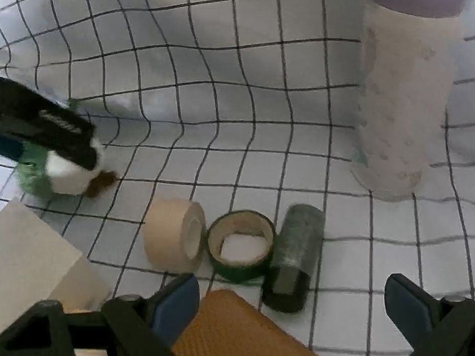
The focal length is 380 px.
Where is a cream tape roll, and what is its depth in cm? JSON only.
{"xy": [177, 234], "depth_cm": 21.9}
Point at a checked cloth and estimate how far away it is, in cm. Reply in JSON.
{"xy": [235, 57], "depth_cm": 28.6}
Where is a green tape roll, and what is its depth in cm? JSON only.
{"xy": [242, 249], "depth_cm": 25.3}
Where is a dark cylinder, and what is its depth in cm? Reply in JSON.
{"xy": [295, 259], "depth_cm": 22.6}
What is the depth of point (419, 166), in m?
0.263
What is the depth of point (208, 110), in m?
0.327
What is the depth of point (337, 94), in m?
0.298
